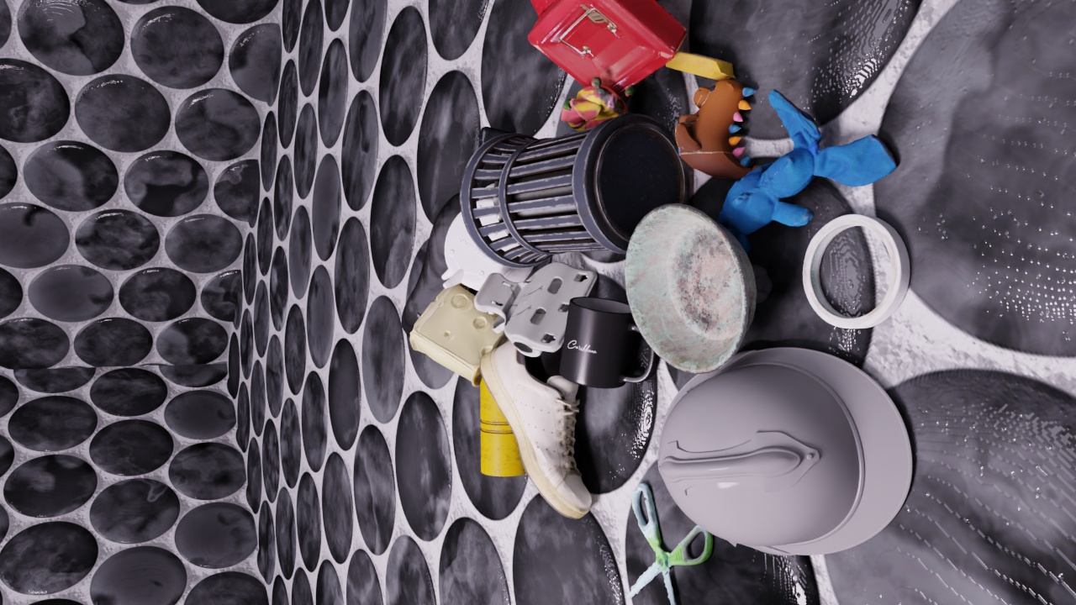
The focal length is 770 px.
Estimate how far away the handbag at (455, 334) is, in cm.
110.1
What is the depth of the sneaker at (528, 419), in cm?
96.9
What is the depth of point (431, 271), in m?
1.204
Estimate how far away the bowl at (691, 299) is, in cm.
71.2
